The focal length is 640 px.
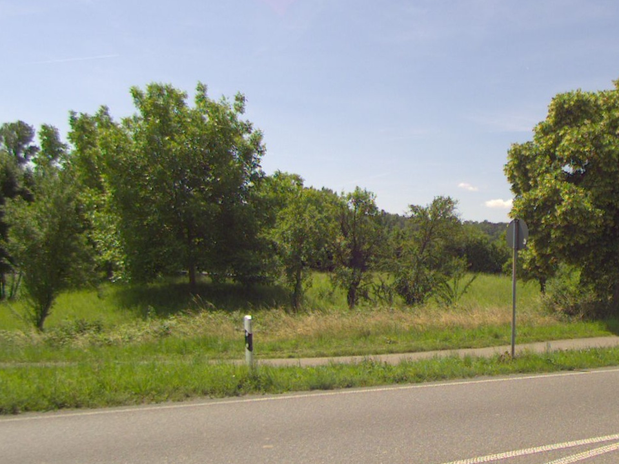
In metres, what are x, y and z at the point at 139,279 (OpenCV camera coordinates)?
(-6.80, 1.87, 26.78)

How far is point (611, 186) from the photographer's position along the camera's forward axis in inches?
876

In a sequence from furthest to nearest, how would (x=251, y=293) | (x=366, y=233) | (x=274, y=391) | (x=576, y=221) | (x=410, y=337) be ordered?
(x=251, y=293), (x=366, y=233), (x=576, y=221), (x=410, y=337), (x=274, y=391)

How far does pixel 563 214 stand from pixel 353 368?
12771mm

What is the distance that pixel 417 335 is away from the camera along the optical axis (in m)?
16.0

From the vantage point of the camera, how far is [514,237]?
11.7 m

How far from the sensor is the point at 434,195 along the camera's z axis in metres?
27.9

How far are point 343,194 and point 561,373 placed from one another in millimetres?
18430

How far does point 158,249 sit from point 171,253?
1.01 m

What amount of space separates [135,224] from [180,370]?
1896 cm

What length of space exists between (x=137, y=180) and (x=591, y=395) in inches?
903

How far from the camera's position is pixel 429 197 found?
92.5 feet

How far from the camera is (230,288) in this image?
1117 inches

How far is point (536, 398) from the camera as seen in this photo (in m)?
7.56

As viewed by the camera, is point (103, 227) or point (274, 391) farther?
point (103, 227)

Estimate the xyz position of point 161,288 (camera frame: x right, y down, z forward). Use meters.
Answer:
(-6.21, 2.35, 28.00)

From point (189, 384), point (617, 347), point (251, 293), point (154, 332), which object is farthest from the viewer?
point (251, 293)

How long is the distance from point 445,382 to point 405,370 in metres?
1.06

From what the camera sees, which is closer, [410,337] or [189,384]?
[189,384]

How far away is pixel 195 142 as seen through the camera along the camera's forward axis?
27.5m

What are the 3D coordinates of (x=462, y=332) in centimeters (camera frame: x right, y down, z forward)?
(410, 256, 1657)

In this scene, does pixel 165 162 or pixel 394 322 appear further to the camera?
pixel 165 162

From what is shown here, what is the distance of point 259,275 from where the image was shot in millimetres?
28752
